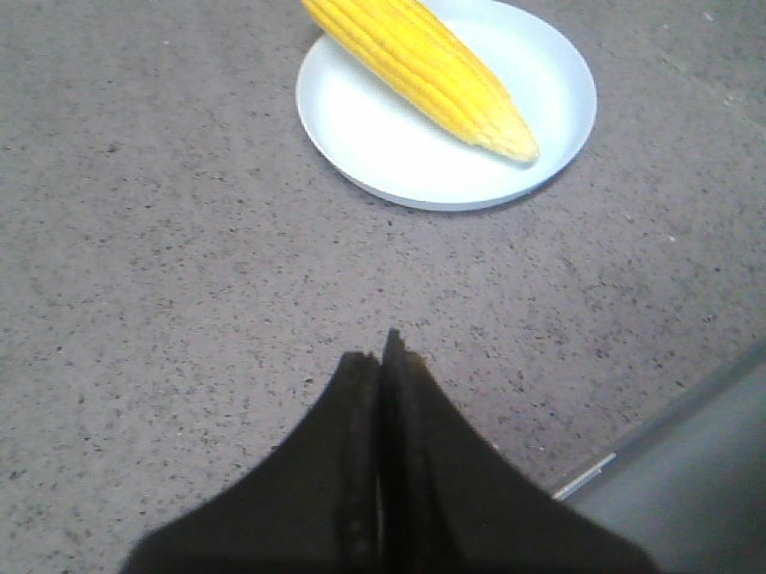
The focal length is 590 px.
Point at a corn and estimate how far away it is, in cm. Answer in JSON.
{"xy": [397, 36], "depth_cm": 34.5}
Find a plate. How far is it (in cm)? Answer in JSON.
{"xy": [363, 126], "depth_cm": 37.3}
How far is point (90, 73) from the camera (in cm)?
40.9
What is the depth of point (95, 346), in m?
0.297
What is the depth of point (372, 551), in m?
0.071
